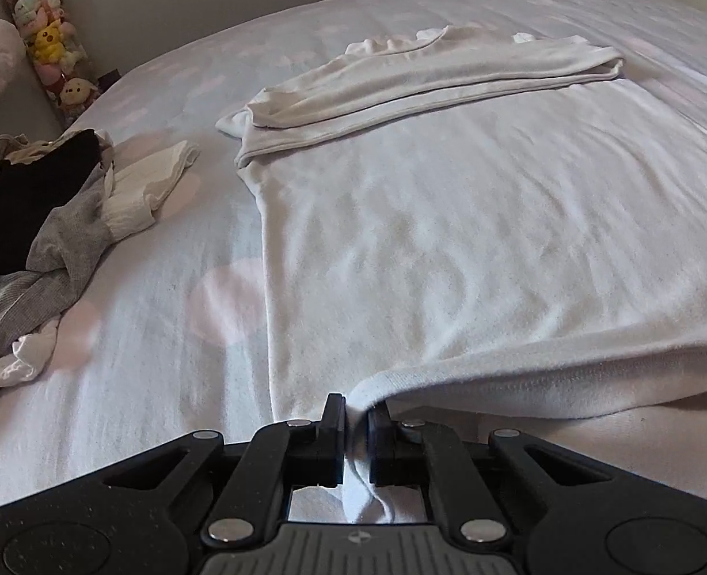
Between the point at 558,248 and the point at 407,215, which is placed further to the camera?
the point at 407,215

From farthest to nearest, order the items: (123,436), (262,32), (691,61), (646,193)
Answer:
1. (262,32)
2. (691,61)
3. (646,193)
4. (123,436)

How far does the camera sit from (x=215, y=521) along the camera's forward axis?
0.061m

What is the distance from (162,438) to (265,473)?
0.525ft

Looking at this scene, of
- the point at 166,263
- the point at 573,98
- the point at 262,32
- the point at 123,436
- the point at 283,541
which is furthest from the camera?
the point at 262,32

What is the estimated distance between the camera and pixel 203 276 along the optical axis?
288 mm

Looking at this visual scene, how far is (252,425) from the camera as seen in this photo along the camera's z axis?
20.3cm

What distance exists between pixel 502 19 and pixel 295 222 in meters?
0.595

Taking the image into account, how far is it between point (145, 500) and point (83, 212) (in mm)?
357

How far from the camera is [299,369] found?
0.217m

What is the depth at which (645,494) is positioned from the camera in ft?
0.191

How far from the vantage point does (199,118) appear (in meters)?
0.512

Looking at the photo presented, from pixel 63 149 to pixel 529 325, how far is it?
0.472 meters

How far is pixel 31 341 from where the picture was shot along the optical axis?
258 mm

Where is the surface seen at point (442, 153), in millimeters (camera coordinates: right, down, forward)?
(69, -105, 321)

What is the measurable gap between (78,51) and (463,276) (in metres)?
2.169

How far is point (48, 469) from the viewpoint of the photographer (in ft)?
0.667

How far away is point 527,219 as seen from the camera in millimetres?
253

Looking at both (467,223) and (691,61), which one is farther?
(691,61)

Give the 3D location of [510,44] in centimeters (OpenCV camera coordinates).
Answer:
(21.0, -33.2, 49.0)

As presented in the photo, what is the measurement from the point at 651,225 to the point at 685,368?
0.125 metres

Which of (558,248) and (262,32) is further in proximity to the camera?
(262,32)

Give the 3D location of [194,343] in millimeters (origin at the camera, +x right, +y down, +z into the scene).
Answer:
(-96, 33, 248)
